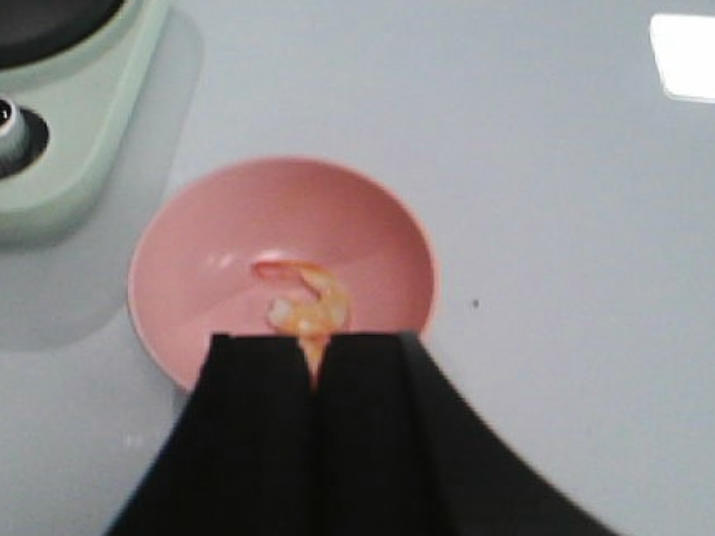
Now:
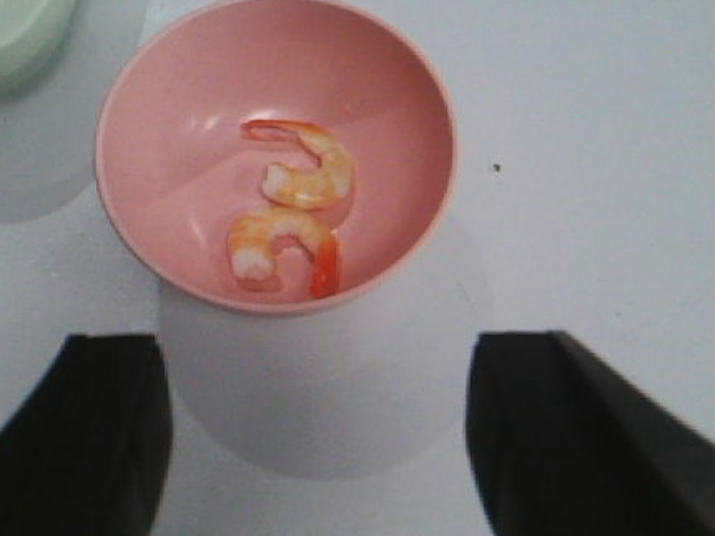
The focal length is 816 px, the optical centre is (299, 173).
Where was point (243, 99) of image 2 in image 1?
[253, 243]
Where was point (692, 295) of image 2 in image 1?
[652, 420]
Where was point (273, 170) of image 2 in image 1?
[278, 302]
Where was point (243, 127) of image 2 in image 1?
[252, 266]
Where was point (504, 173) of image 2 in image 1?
[482, 308]
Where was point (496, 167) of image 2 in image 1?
[475, 303]
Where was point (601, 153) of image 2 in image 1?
[564, 294]
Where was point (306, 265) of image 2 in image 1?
hidden
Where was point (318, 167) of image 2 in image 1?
[318, 300]
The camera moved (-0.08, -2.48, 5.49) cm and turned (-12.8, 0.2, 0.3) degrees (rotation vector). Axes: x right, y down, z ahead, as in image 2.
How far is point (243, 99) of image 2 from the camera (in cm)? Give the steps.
In image 1: (253, 243)
Lens distortion: small
With the camera's turn undone = (253, 243) rotated by (12.8, -0.2, -0.3) degrees = (250, 60)
Shift in y = 60 − 99 = -39 px
Pixels from centre = 60 − 173 = -113 px
Depth = (focal length × move down − pixels from centre × move ahead) ÷ shift = (816 × (-2.48) − (-113) × 5.49) ÷ (-39) = (-2023.68 − (-620.37)) ÷ (-39) = -1403.31 ÷ (-39) = 36.0 cm
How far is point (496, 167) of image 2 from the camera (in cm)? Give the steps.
In image 1: (475, 303)
Lens distortion: small
With the camera's turn undone = (475, 303) rotated by (12.8, -0.2, -0.3) degrees = (470, 119)
Shift in y = 119 − 167 = -48 px
Pixels from centre = 119 − 173 = -54 px
Depth = (focal length × move down − pixels from centre × move ahead) ÷ shift = (816 × (-2.48) − (-54) × 5.49) ÷ (-48) = (-2023.68 − (-296.46)) ÷ (-48) = -1727.22 ÷ (-48) = 36.0 cm
